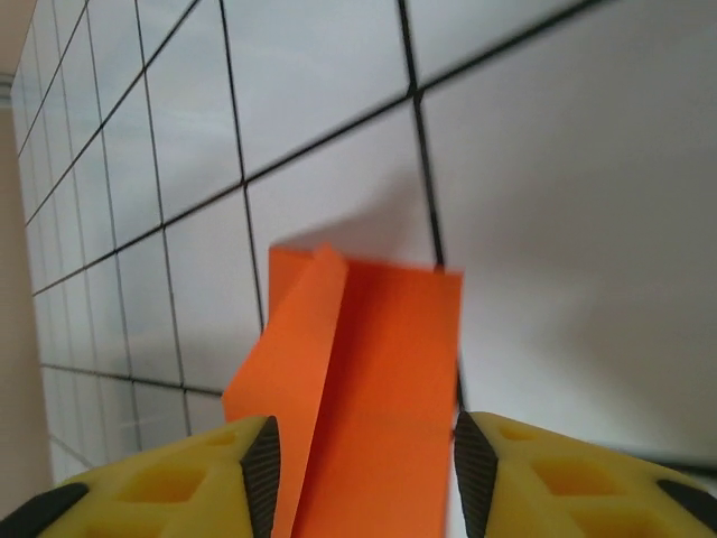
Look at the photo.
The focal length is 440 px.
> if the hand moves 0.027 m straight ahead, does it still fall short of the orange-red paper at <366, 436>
yes
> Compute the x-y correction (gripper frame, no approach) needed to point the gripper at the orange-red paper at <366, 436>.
0.001 m right / 0.047 m down
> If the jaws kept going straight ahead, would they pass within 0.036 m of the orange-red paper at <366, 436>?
no
